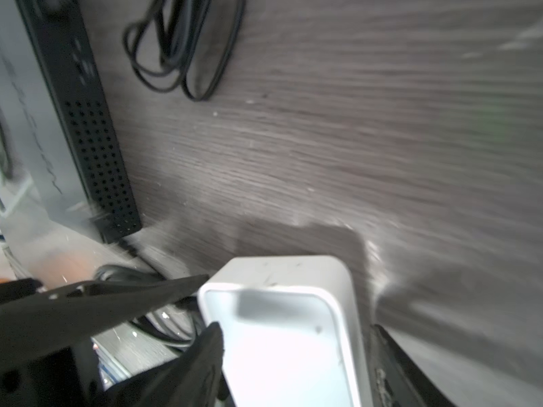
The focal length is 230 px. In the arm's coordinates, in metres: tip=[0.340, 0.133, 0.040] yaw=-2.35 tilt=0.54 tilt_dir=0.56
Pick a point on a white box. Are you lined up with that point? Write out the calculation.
White box: at (286, 338)
Spot straight below the gripper: (292, 335)
Offset right in the picture: about -0.003 m
Offset up in the picture: about -0.003 m
Picture right, in the arm's axes = (cos(yaw), sin(yaw)) = (cos(-2.35), sin(-2.35)) = (-0.703, -0.711)
Picture up, in the arm's axes = (-sin(yaw), cos(yaw)) = (0.711, -0.703)
Move = offset right * picture right + offset up * picture up = -0.003 * (-0.703, -0.711) + (-0.003) * (0.711, -0.703) = (0.000, 0.004) m
New position = tip + move = (0.340, 0.133) + (0.000, 0.004) = (0.340, 0.137) m
Distance to move = sqrt(0.000^2 + 0.004^2) = 0.004 m
Lined up (within 0.02 m)? 0.004 < 0.02, so yes
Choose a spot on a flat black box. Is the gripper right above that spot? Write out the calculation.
Flat black box: at (89, 148)
Spot straight below the gripper: (292, 335)
Offset right in the picture: about -0.149 m
Offset up in the picture: about 0.062 m
Picture right, in the arm's axes = (cos(yaw), sin(yaw)) = (cos(-2.35), sin(-2.35)) = (-0.703, -0.711)
Picture up, in the arm's axes = (-sin(yaw), cos(yaw)) = (0.711, -0.703)
Move = offset right * picture right + offset up * picture up = -0.149 * (-0.703, -0.711) + 0.062 * (0.711, -0.703) = (0.149, 0.062) m
New position = tip + move = (0.340, 0.133) + (0.149, 0.062) = (0.489, 0.195) m
Distance to move = sqrt(0.149^2 + 0.062^2) = 0.161 m
Lined up (within 0.02 m)? 0.161 >= 0.02, so no
